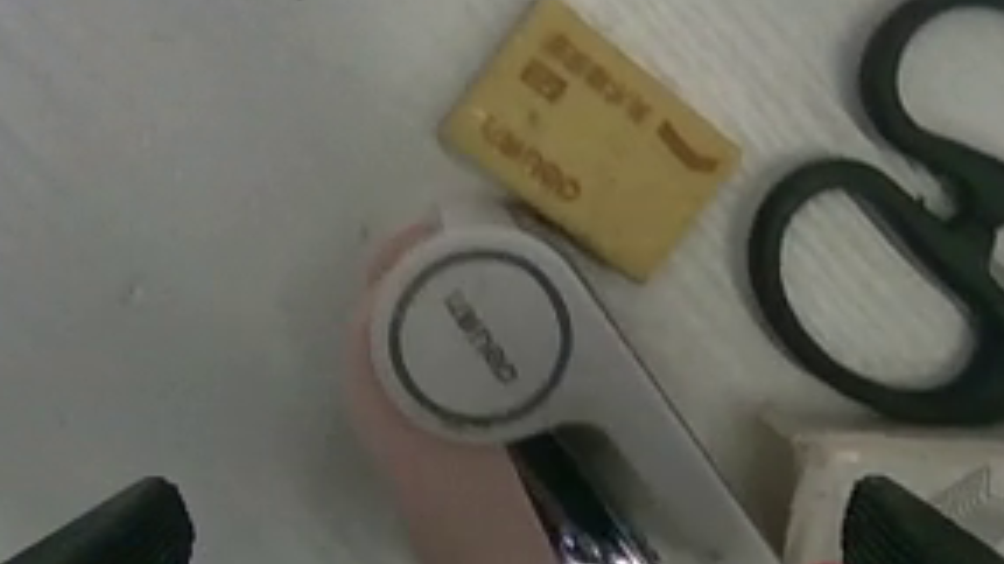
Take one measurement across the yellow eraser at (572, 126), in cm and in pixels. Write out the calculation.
Actual size ≈ 3.2 cm
Edge pixels: (488, 61), (693, 219)
Apparent size = √((693 − 488)² + (219 − 61)²) = 259 px
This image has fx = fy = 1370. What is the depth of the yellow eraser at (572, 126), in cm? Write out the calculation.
Distance from the camera = focal length × actual size / apparent size = 1370 × 3.2 / 259 = 16.9 cm
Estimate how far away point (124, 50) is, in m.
0.17
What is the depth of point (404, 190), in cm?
17.8
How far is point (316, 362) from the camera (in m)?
0.18
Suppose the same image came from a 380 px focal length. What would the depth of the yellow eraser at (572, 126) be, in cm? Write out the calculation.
Distance from the camera = focal length × actual size / apparent size = 380 × 3.2 / 259 = 4.7 cm
